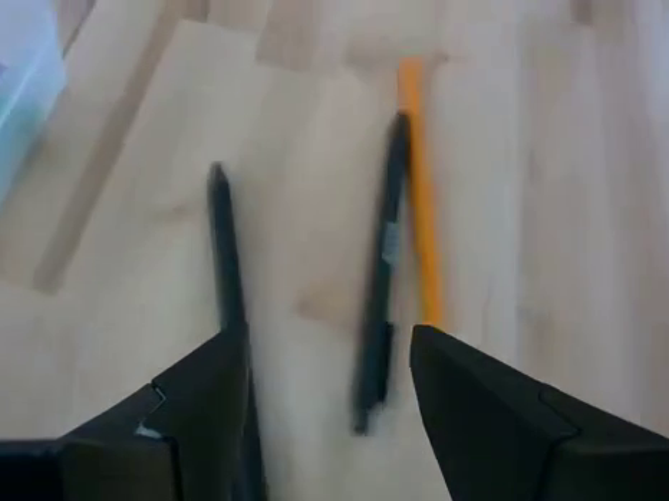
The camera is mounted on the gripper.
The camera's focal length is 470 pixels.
The in-plane displacement between the gripper axis and the orange pencil at (419, 201) amounts to 0.05 metres to the right and 0.01 metres up.
Looking down the gripper's axis, the fingertips are behind the orange pencil at (419, 201) by 0.11 metres.
The dark pen at (227, 273) lies to the gripper's left.
The dark pen at (227, 273) lies ahead of the gripper tips, along the gripper axis, by 0.07 metres.
